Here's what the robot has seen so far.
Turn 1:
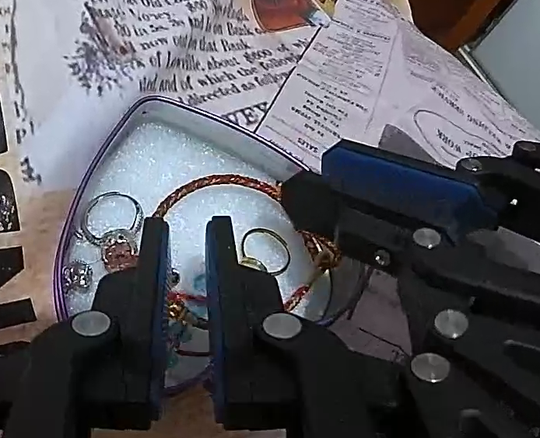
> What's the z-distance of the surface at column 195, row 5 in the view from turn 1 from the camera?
around 22.1 cm
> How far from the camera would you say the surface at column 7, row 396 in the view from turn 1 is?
around 6.8 cm
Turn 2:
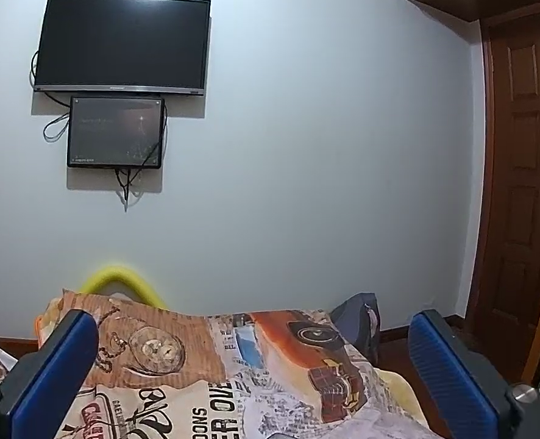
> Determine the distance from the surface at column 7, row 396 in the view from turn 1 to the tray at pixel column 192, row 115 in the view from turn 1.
around 12.3 cm
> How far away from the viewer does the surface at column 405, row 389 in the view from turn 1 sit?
around 7.5 cm
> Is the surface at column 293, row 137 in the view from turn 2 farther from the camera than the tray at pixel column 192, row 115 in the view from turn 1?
yep
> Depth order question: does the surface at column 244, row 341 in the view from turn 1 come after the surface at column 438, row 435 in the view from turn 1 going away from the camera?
yep
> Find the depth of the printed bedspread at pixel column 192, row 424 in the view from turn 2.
around 51.4 cm
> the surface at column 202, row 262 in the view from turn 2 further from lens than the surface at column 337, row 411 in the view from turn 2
yep
